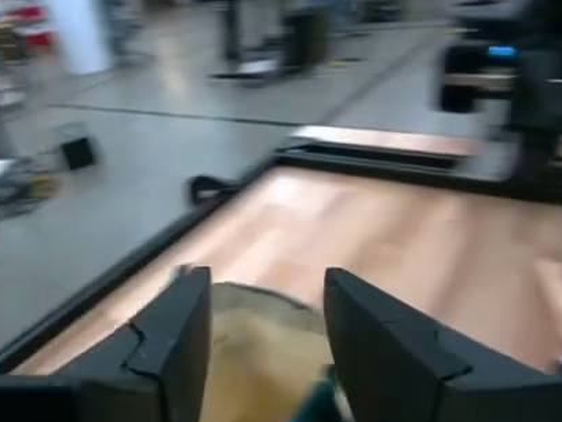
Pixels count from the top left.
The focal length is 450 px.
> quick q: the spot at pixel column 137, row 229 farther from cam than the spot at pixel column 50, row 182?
no
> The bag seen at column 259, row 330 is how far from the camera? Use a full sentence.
Looking through the camera, the bag seen at column 259, row 330 is about 26 cm away.
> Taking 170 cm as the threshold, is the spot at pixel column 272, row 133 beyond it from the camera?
yes
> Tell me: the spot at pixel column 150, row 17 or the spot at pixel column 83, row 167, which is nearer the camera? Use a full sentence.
The spot at pixel column 150, row 17 and the spot at pixel column 83, row 167 differ in depth, and the closer of them is the spot at pixel column 83, row 167.
